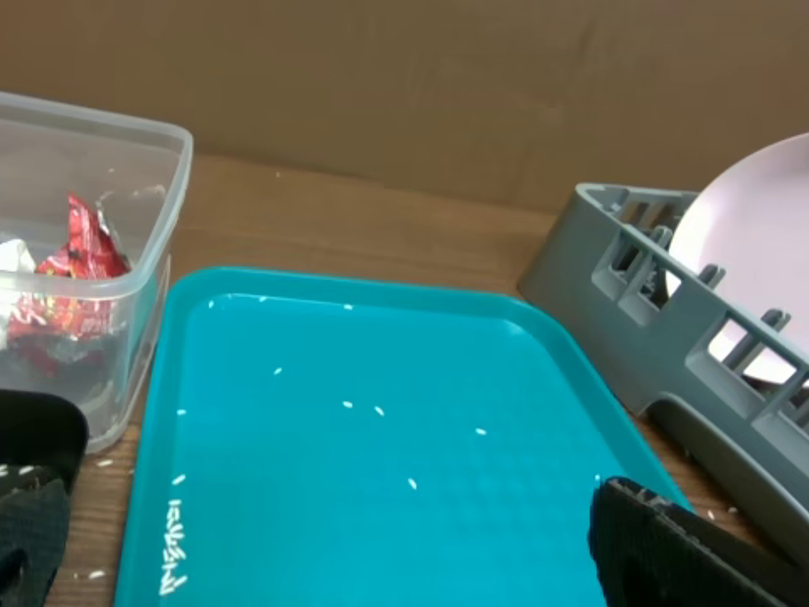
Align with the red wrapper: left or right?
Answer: The answer is left.
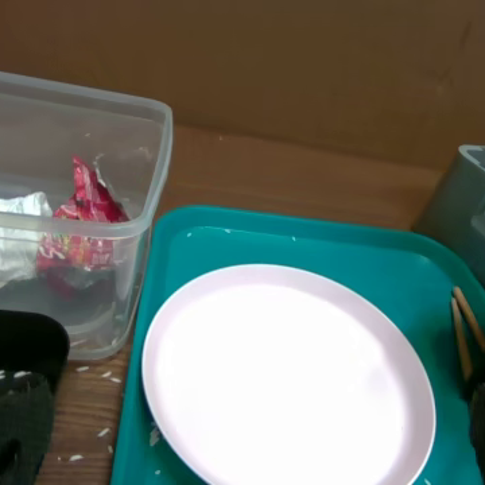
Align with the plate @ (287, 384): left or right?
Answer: The answer is right.
